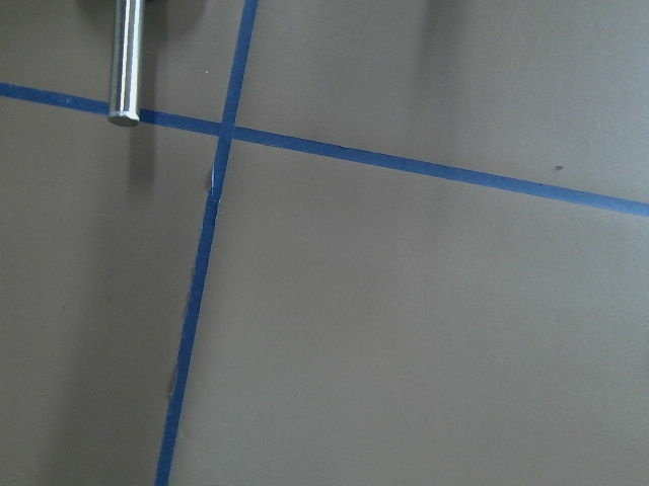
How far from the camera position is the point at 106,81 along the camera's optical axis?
34.9 cm

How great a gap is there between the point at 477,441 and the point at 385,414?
75 millimetres

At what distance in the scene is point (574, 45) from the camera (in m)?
0.37

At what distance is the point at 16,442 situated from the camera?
13.38 inches

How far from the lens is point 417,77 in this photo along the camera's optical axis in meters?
0.36

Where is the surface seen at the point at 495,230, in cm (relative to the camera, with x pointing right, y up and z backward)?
(13.2, 0.9, -36.6)

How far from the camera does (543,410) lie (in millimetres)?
365

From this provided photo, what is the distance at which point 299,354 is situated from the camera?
13.93 inches

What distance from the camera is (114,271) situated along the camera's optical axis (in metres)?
0.35

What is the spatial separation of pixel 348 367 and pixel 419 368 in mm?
55

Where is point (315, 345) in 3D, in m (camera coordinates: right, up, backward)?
(-0.007, -0.079, -0.355)

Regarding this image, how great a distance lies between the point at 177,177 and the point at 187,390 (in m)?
0.16

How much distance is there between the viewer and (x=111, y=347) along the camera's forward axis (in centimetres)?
34.5

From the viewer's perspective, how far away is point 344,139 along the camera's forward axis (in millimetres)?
359

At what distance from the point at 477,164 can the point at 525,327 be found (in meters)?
0.13

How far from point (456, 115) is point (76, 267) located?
0.31 metres

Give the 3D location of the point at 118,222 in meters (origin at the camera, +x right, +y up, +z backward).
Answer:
(-0.154, 0.014, -0.347)

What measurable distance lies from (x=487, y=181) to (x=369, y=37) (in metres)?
0.14
